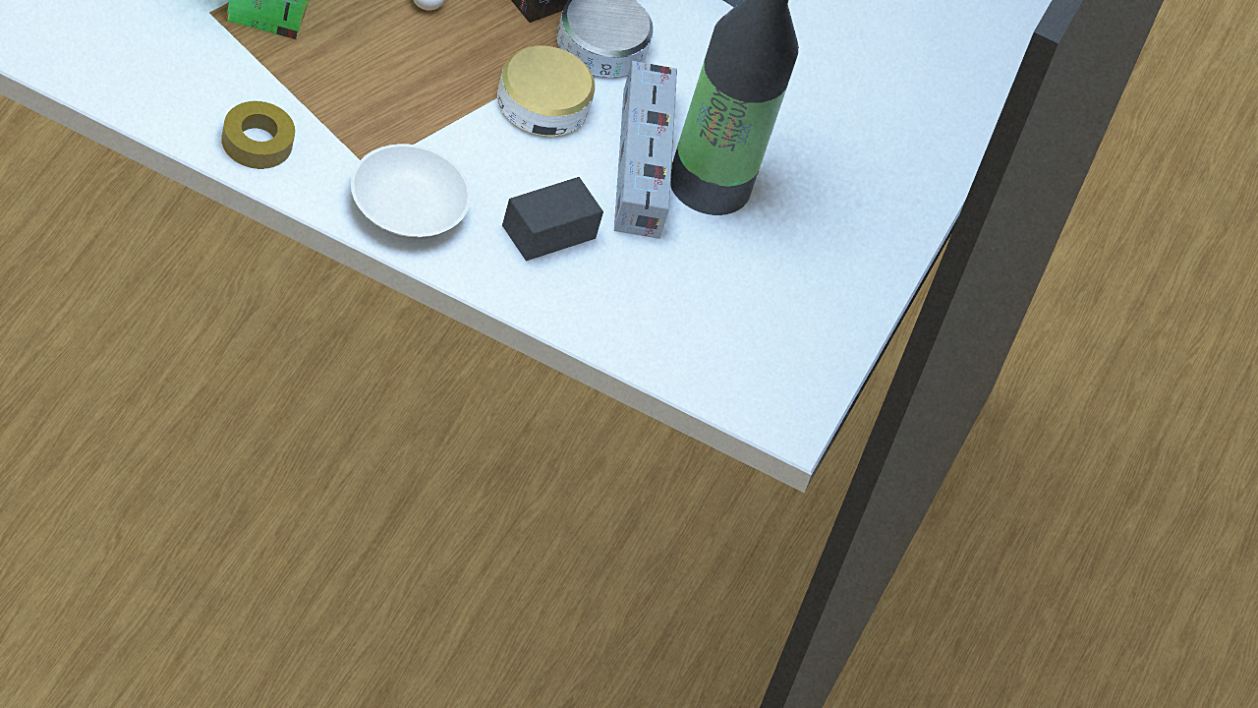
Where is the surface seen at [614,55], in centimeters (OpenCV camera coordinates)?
(-1.3, -27.0, 341.6)

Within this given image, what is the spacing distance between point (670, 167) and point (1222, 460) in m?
1.397

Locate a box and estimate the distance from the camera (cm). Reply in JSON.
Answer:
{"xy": [552, 218], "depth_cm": 327.1}

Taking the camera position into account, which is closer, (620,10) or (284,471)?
(620,10)

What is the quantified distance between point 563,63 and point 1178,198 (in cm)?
158.1

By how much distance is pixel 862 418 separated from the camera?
445.0 cm

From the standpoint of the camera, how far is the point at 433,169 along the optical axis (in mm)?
3315

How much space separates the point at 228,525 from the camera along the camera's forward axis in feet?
13.691

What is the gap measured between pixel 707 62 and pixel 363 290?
1.240 meters

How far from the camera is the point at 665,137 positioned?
11.002ft

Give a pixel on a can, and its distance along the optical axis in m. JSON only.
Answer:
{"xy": [605, 33], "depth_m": 3.427}

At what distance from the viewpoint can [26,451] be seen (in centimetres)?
418.1

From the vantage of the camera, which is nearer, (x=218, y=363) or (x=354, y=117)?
(x=354, y=117)

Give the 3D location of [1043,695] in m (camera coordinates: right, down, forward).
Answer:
(0.467, 0.385, 4.249)

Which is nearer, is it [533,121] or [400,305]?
[533,121]

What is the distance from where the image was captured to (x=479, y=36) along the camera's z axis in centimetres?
344.2

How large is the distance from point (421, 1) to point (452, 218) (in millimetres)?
254

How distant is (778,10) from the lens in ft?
10.479

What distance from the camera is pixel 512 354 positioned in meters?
4.406
